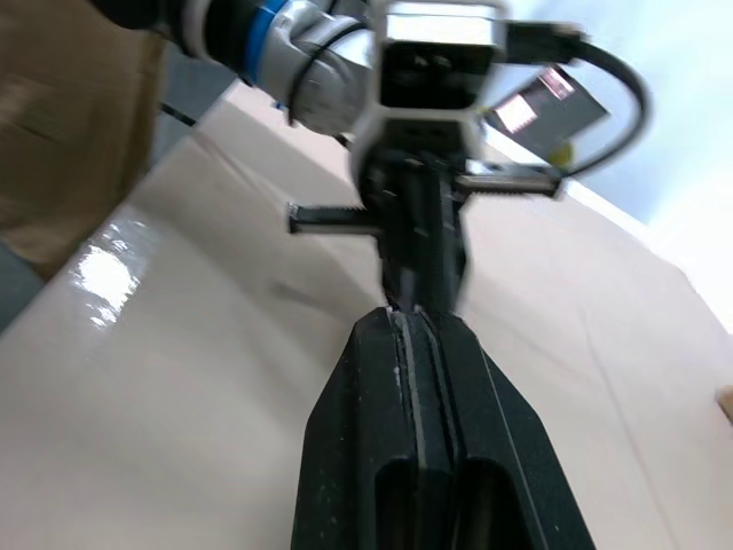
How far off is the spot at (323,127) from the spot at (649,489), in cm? Straight line: 34.2 cm.
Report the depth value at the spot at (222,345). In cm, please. It's roughly 21.8 cm from the lens.
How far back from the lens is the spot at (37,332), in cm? The depth is 17.7 cm.
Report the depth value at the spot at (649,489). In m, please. Roughly 0.319 m.
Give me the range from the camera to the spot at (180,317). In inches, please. About 8.5 in.
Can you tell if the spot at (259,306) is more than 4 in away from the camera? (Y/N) Y.
